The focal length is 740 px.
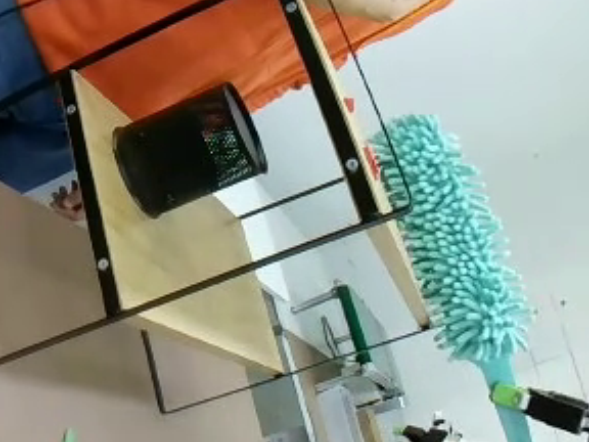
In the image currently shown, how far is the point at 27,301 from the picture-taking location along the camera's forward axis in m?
0.71

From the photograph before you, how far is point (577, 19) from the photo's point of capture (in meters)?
3.60

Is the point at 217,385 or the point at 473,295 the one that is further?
the point at 217,385

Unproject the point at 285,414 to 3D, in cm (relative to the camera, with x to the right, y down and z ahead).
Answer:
(-2.2, 62.8, 235.2)

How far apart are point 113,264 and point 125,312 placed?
0.04 meters

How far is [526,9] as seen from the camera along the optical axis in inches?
137.53

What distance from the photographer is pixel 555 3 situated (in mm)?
3484

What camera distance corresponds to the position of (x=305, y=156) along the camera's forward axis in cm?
382.6

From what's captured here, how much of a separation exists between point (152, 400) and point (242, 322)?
0.775ft

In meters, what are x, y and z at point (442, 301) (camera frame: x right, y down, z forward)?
(0.148, 0.077, 0.719)

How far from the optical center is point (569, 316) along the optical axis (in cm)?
402.7

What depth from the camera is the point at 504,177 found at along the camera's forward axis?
4.47 m

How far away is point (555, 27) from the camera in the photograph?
3.61 metres

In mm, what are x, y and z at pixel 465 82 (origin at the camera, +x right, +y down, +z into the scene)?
(903, -734, 3795)

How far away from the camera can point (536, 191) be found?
4.37 meters

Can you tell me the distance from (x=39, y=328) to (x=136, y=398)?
213mm

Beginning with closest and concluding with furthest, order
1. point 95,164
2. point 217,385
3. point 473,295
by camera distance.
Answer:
point 95,164
point 473,295
point 217,385

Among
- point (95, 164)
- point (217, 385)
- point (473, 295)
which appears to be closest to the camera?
point (95, 164)

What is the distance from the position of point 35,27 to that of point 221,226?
0.32 m

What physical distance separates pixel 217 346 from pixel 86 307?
0.25m

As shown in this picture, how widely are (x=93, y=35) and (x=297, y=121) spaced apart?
289.6cm

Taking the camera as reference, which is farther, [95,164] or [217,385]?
[217,385]
